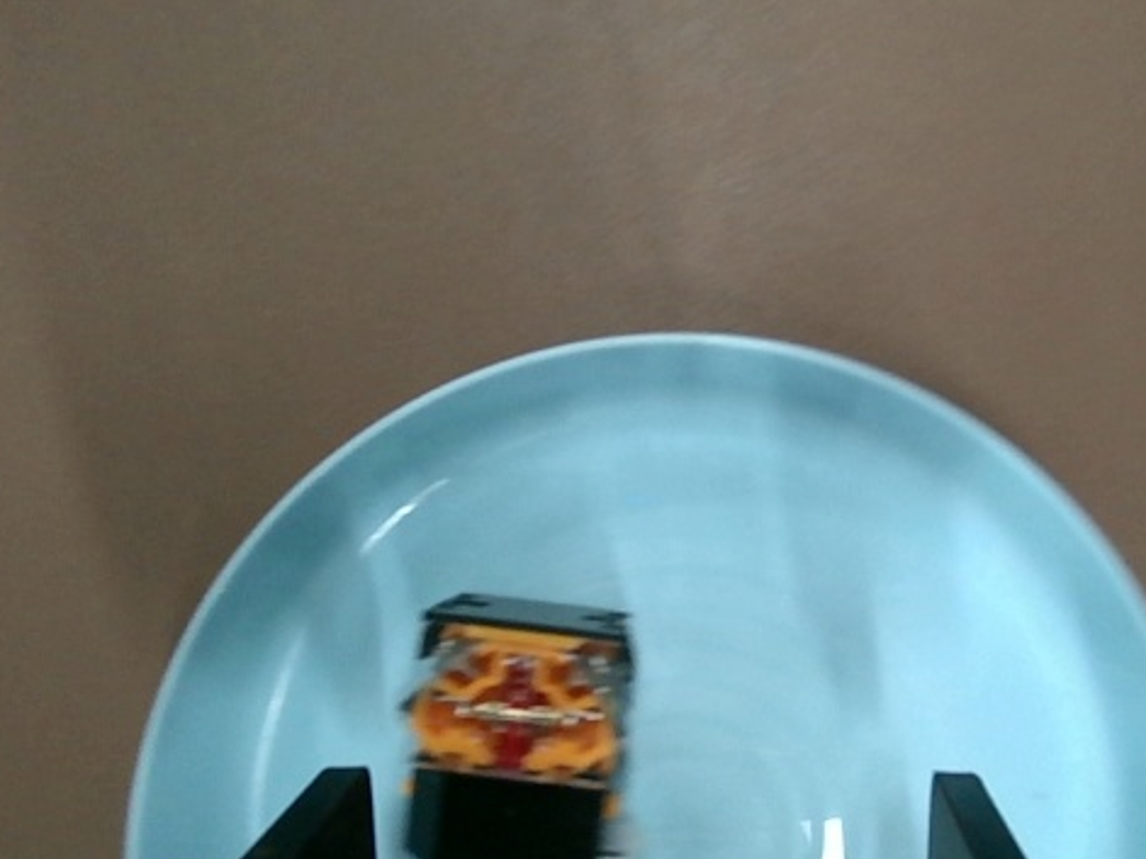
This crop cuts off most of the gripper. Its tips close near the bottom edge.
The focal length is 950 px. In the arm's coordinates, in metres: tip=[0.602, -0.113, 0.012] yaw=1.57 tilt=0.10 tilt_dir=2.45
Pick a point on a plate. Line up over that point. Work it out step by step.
Plate: at (874, 602)
Where the gripper would land: (651, 799)
Offset right in the picture ~ 0.042 m
Offset up in the picture ~ 0.036 m
Picture right, in the arm's axes = (cos(yaw), sin(yaw)) = (cos(1.57), sin(1.57)) = (0.001, 1.000)
Picture up, in the arm's axes = (-sin(yaw), cos(yaw)) = (-1.000, 0.001)
Move = offset right * picture right + offset up * picture up = 0.042 * (0.001, 1.000) + 0.036 * (-1.000, 0.001) = (-0.036, 0.042) m
New position = tip + move = (0.602, -0.113) + (-0.036, 0.042) = (0.566, -0.071) m
Length of the move = sqrt((-0.036)**2 + 0.042**2) = 0.055 m
Lined up to begin with (within 0.02 m)? 0.055 >= 0.02, so no
